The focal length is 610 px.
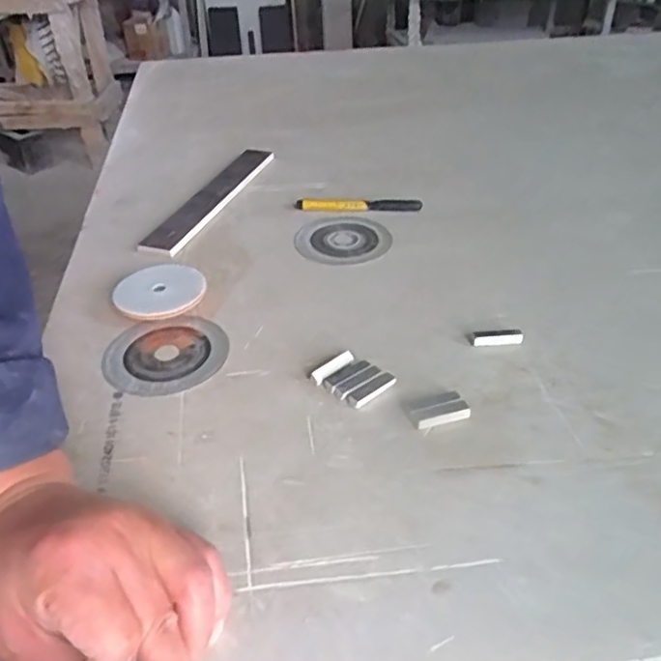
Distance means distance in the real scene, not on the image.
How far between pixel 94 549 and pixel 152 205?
51.0cm

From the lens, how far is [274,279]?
0.574 metres

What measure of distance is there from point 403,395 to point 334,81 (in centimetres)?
76.7

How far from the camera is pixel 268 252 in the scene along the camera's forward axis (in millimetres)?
610

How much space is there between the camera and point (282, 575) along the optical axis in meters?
0.335

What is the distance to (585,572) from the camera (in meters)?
0.326

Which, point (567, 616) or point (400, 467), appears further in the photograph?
point (400, 467)

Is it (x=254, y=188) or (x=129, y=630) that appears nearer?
(x=129, y=630)

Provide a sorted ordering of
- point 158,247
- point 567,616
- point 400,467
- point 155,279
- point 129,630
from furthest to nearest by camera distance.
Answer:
point 158,247 > point 155,279 > point 400,467 > point 567,616 > point 129,630

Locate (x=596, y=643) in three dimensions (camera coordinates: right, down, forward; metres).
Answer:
(0.131, 0.154, 0.299)

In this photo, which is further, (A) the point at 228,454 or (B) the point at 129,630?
(A) the point at 228,454

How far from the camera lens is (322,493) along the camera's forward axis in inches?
14.91

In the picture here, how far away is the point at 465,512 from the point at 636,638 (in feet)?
0.337

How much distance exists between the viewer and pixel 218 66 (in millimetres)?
1201

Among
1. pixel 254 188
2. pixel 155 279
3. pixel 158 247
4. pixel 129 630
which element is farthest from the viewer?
pixel 254 188

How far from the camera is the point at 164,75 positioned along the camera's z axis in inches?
44.64

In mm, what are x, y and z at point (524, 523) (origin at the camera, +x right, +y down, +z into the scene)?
(112, 112, 353)

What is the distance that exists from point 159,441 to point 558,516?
0.260 metres

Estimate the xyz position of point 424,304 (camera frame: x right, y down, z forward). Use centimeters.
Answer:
(8.4, -2.3, 54.4)

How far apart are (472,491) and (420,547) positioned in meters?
0.051

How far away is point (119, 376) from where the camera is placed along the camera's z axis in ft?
1.535

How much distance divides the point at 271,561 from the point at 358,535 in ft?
0.172

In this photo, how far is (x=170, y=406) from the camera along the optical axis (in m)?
0.446
